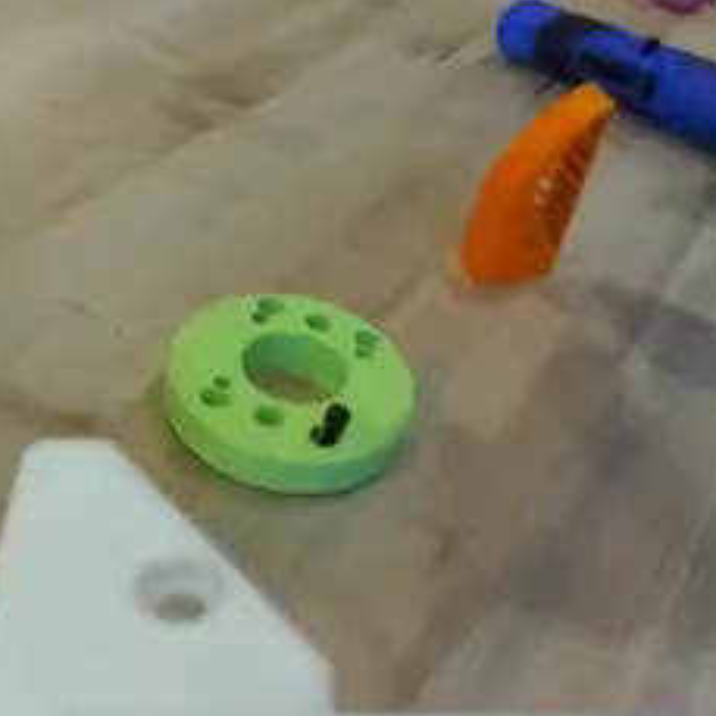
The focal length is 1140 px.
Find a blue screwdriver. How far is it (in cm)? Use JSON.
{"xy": [714, 104], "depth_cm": 62.4}
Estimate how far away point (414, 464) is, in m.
0.402
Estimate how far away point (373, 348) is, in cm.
41.6
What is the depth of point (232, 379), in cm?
38.9
